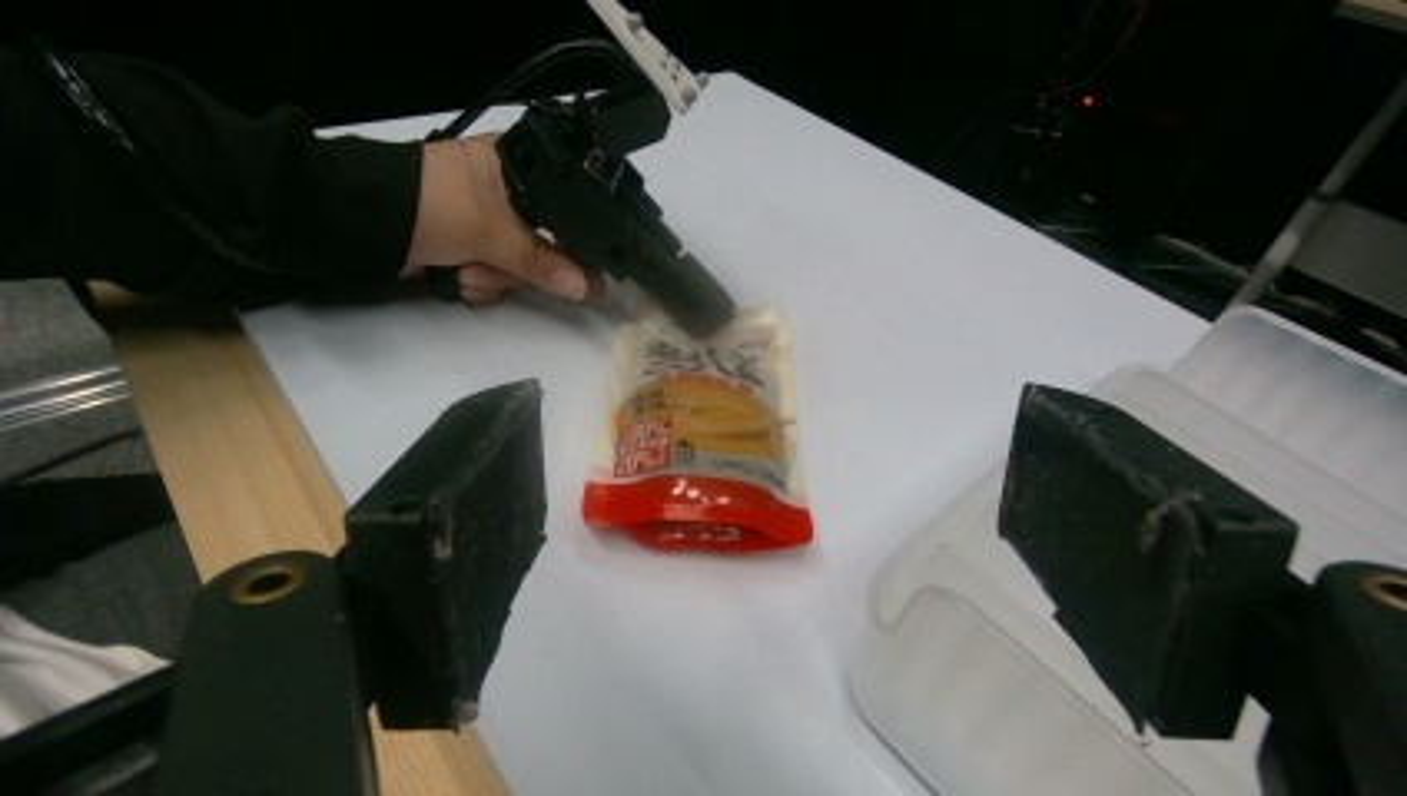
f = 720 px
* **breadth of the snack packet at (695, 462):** 8.5cm.
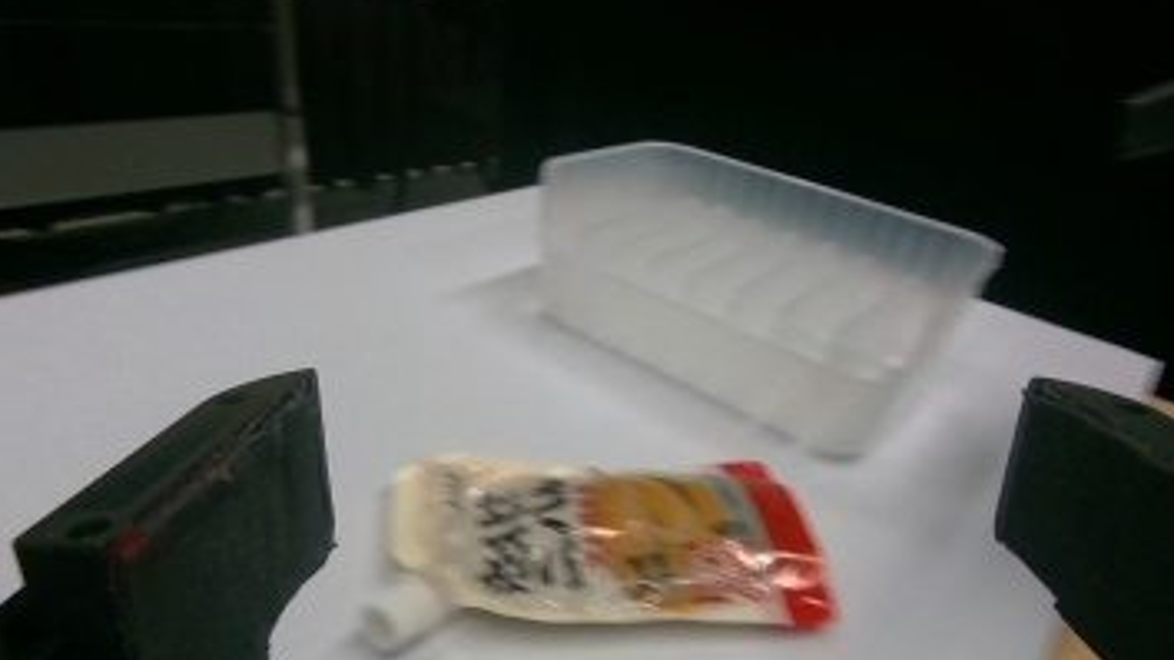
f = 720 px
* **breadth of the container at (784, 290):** 22.6cm.
